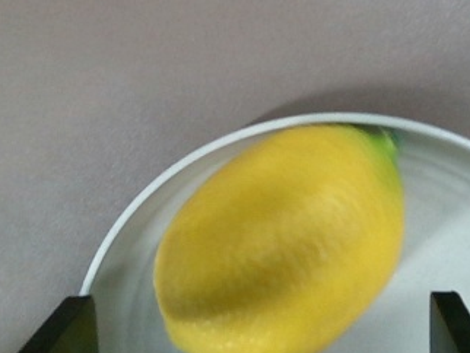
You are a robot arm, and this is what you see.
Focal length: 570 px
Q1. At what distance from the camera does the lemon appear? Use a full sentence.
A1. The picture puts the lemon at a depth of 5.6 in.

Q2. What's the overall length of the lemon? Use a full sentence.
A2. At its longest, the lemon measures roughly 3.4 in.

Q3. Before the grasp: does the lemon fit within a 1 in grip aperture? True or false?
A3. False

